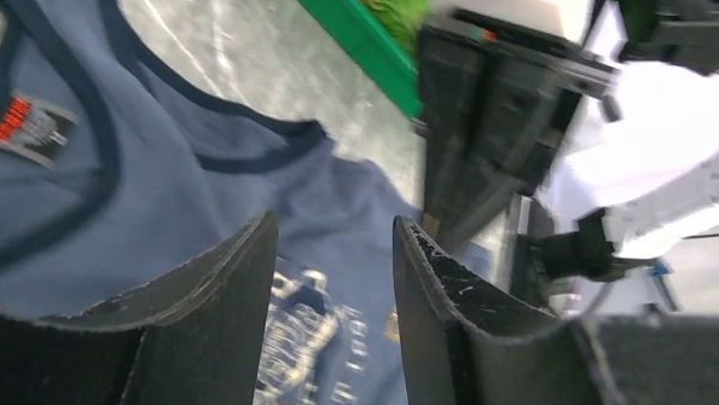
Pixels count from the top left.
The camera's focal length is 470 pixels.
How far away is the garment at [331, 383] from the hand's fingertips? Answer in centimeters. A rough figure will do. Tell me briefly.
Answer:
The distance separating the garment at [331, 383] from the fingertips is 29 centimeters.
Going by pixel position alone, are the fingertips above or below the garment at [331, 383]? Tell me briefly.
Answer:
In the picture, the fingertips are above the garment at [331, 383].
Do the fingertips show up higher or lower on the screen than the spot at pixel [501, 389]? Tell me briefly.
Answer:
The fingertips are higher in the 2D image.
